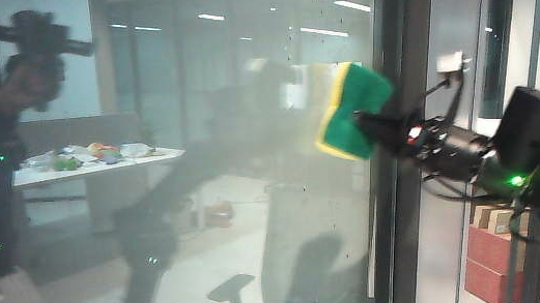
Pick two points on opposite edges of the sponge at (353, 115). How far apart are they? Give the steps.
Actual span ≈ 10.8 cm
Edges: (340, 156), (368, 69)
Span in pixels = √((368 − 340)² + (156 − 69)²) = 91 px
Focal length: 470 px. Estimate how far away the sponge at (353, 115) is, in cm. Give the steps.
Depth = focal length × actual span / span in pixels = 470 × 10.8 / 91 = 55.8 cm
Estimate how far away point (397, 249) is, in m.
0.789
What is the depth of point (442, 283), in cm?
86.4
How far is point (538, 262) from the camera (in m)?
1.755
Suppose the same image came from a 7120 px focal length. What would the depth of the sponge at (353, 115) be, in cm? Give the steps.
Depth = focal length × actual span / span in pixels = 7120 × 10.8 / 91 = 845.0 cm
